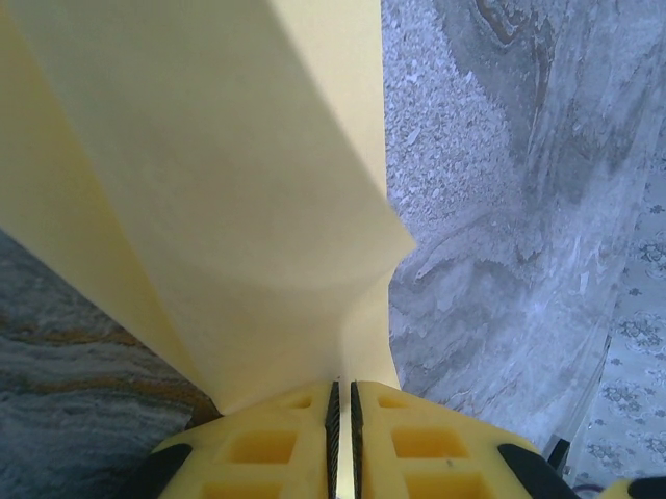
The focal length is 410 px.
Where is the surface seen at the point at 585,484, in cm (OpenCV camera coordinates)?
(37.7, 35.9, 61.6)

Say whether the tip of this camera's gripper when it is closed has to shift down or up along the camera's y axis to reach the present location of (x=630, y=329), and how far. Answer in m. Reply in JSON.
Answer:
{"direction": "down", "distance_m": 0.075}

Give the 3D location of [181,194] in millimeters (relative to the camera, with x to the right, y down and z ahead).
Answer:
(-22, -8, 57)

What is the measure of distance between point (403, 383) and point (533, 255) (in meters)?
0.109

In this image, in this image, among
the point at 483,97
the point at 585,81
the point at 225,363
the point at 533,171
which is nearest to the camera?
the point at 225,363

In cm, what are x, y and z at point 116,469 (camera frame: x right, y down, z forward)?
(-3.4, 3.3, 6.1)

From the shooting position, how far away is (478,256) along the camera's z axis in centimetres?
14.6

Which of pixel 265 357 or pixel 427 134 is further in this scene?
pixel 427 134

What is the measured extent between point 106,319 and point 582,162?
9.61 inches

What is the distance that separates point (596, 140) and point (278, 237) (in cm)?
24.1

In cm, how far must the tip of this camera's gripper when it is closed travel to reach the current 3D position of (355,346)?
1.4

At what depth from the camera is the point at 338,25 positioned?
0.234 ft

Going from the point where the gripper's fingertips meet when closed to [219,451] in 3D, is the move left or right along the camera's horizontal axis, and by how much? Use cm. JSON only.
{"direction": "left", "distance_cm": 1.9}

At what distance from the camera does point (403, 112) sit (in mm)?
94

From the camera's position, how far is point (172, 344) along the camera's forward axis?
0.063 metres

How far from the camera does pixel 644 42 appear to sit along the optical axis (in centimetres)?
27.0

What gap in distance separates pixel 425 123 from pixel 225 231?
0.061m

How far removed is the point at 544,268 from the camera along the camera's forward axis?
219 mm

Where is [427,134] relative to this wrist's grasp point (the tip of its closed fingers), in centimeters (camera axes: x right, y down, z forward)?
(2.1, -6.4, 1.0)

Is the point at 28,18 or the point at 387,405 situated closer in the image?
the point at 28,18

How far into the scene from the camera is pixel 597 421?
616 mm

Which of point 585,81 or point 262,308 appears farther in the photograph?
point 585,81

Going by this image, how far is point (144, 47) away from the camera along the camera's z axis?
0.050 meters

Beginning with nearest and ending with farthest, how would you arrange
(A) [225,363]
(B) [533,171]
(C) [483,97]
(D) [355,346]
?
1. (A) [225,363]
2. (D) [355,346]
3. (C) [483,97]
4. (B) [533,171]

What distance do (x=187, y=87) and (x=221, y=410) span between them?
0.054 meters

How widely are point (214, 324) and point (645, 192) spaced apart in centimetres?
56.0

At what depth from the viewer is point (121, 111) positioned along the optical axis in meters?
0.049
